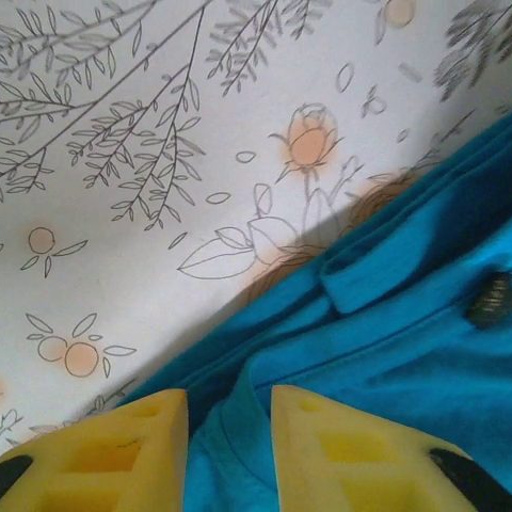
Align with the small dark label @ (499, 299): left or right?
Right
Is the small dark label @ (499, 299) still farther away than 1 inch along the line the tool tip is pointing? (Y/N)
Y
